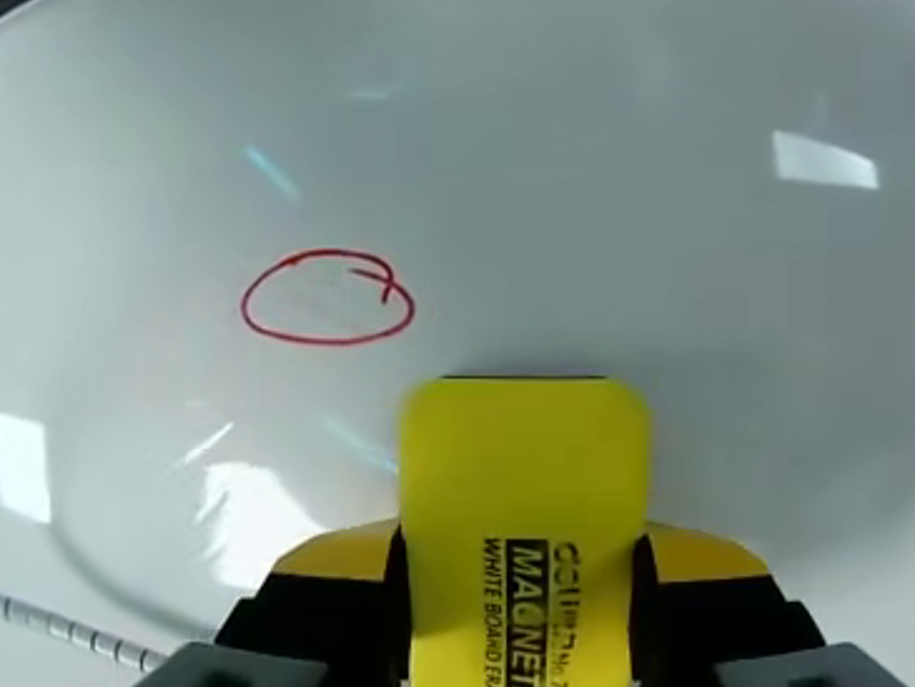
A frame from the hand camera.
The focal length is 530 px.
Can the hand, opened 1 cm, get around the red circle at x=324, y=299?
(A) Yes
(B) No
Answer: (B)
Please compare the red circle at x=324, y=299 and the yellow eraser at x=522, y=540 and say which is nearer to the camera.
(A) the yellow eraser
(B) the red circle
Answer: (A)
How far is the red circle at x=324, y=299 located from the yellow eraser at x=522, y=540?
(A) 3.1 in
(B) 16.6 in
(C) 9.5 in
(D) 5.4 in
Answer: (A)
